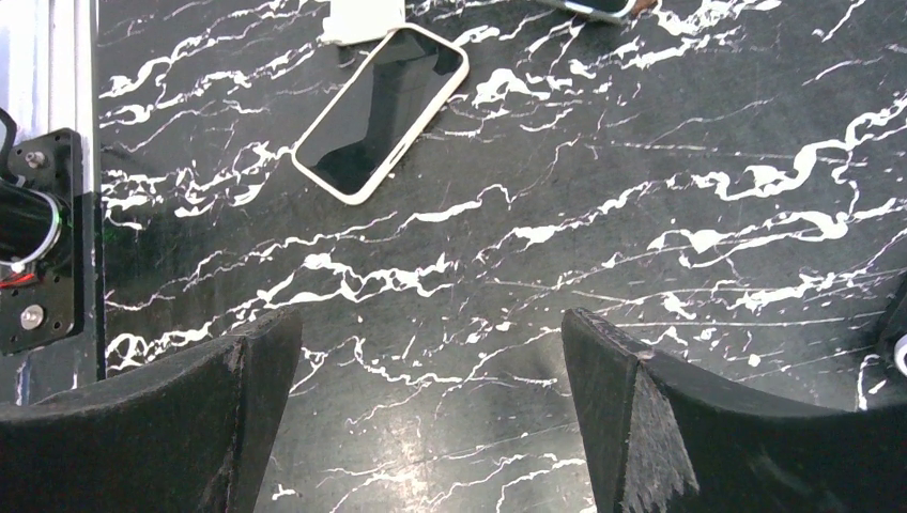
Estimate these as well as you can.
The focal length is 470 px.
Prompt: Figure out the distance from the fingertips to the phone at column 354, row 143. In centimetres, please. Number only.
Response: 24.6

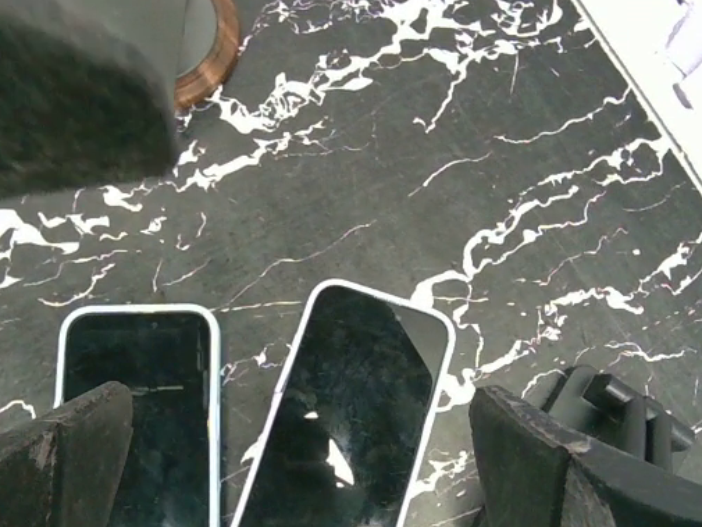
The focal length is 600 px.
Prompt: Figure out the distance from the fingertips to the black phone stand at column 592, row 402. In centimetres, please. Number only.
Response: 20.0

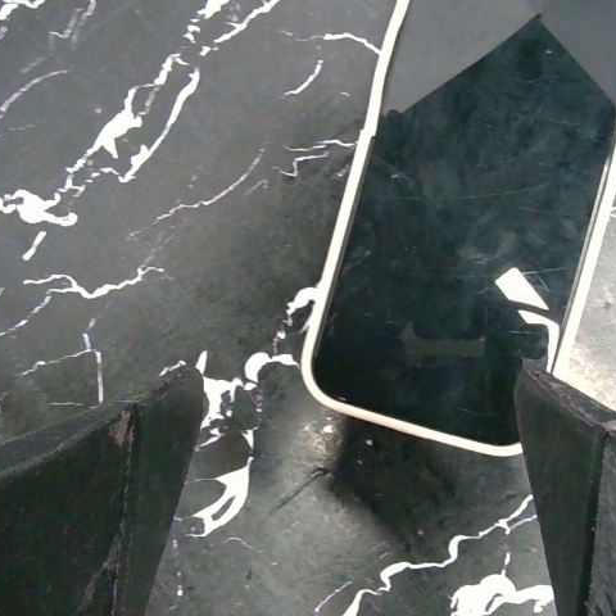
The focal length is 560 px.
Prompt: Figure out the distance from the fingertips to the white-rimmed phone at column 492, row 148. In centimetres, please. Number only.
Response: 8.0

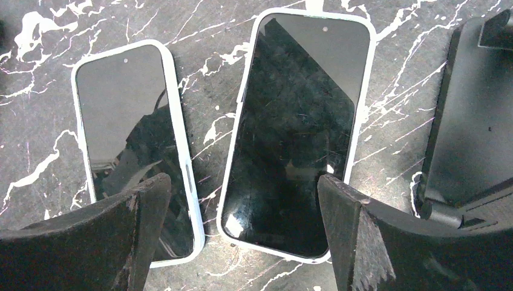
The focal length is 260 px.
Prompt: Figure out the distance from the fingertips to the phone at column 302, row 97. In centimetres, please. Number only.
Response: 6.2

